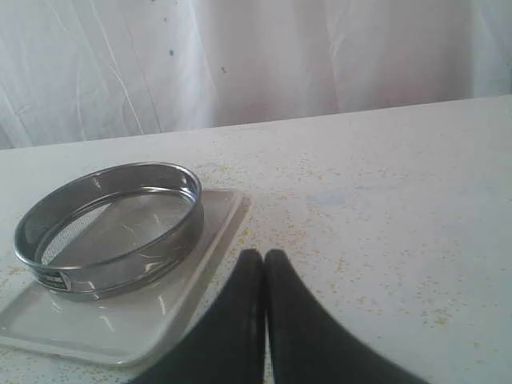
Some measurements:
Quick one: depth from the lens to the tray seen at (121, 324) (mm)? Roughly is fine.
359 millimetres.
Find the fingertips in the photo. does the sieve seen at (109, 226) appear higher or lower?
Higher.
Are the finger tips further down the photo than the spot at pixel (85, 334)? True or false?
False.
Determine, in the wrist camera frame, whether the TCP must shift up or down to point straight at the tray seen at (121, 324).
Down.
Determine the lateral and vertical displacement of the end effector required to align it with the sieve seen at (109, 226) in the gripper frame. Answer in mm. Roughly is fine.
183 millimetres left; 162 millimetres down.
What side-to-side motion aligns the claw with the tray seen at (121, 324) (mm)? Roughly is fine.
120 millimetres left.
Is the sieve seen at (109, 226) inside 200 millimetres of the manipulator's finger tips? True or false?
False.
